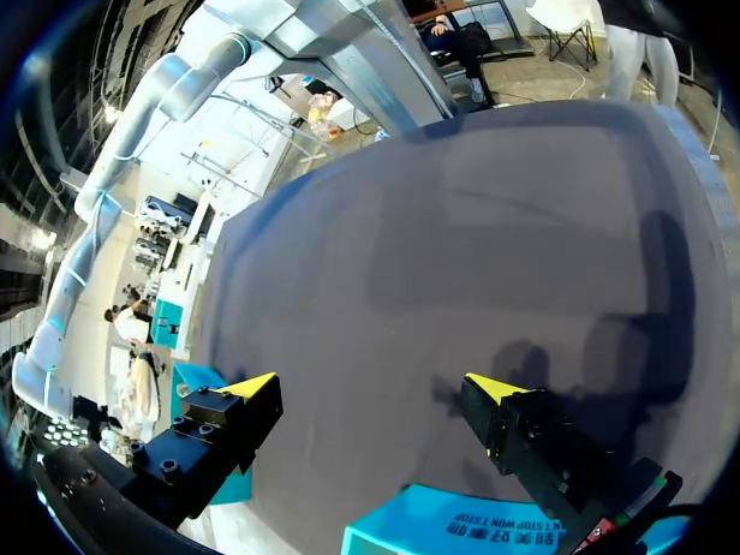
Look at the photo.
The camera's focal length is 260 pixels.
Tell me the distance from the viewpoint to the point at (210, 161). Answer in millimeters. Tell me briefly. Depth: 3327 mm.
Given 100 mm, is the point at (502, 214) nearer the camera than that? Return a boolean. False
If you stretched a string from the point at (364, 69) straight to the point at (502, 214), how long would it be in millimeters? Tell me briefly. Around 626 mm, point to point.
Relative to the camera, is the point at (523, 252) nearer than the point at (435, 157)? Return a boolean. True
How much distance separates the camera from the point at (364, 69) in millimeters? Tell me briefly. Roughly 571 mm from the viewpoint.
Who is nearer to the camera, the point at (352, 272) or the point at (245, 239)? Answer in a sentence. The point at (352, 272) is in front.
